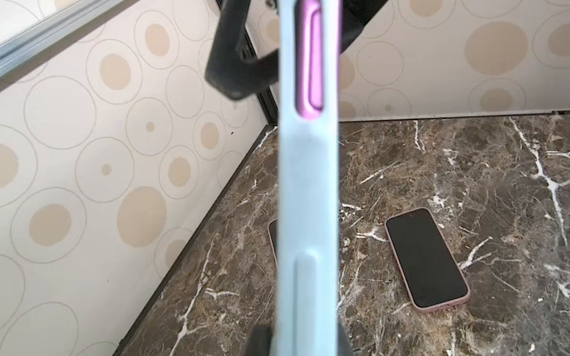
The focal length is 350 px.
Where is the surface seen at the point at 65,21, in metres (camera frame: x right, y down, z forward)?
(-0.321, -0.216, 0.507)

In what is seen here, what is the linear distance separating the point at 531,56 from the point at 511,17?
8.3cm

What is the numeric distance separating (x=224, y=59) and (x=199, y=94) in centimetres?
68.7

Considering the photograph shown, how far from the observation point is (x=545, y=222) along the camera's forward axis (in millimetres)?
488

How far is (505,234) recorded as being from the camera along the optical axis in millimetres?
496

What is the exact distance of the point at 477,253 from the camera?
1.621 feet

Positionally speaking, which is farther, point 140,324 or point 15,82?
point 140,324

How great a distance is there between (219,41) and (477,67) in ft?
2.309

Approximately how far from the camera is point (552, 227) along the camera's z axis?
480 mm

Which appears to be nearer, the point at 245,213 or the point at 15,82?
the point at 15,82

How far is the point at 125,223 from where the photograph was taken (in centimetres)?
65.5

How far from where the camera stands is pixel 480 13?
614mm

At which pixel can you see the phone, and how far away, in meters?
[313,58], 0.061 meters

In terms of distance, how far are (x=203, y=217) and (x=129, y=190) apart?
0.630 ft

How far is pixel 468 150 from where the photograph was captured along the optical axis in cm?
62.5

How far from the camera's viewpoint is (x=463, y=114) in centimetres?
75.6

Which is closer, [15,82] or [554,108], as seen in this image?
[15,82]

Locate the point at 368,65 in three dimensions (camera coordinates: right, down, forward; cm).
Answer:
(18.8, -24.1, 77.8)
